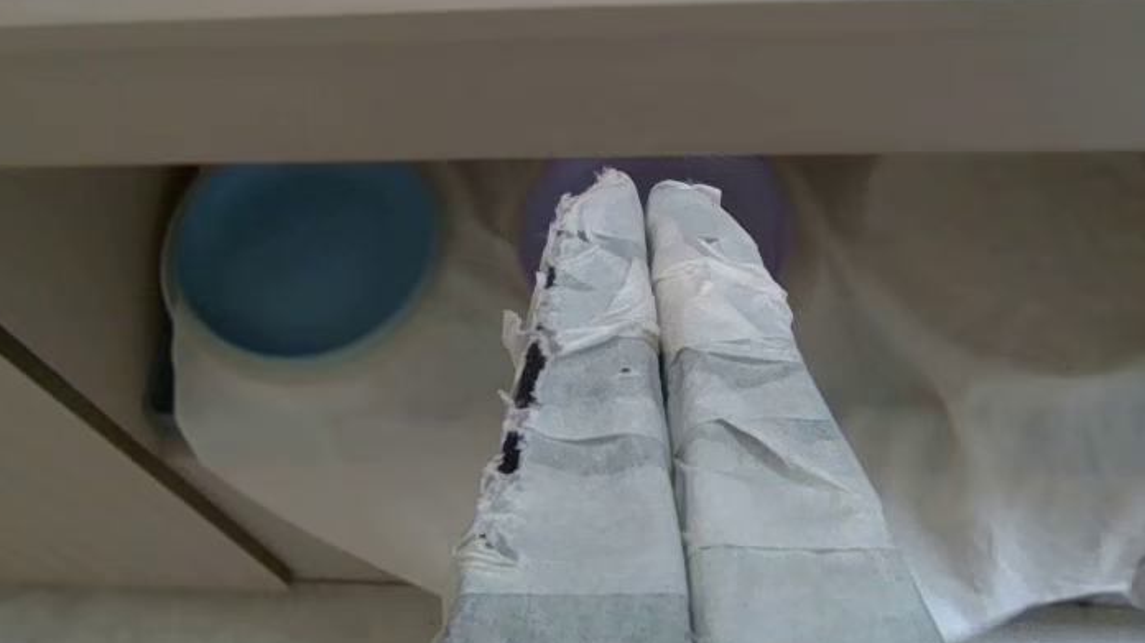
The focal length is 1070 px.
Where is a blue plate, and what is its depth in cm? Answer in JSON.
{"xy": [300, 239], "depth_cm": 83.6}
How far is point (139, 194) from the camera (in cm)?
79.2
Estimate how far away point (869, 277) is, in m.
0.785
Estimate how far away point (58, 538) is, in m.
1.014
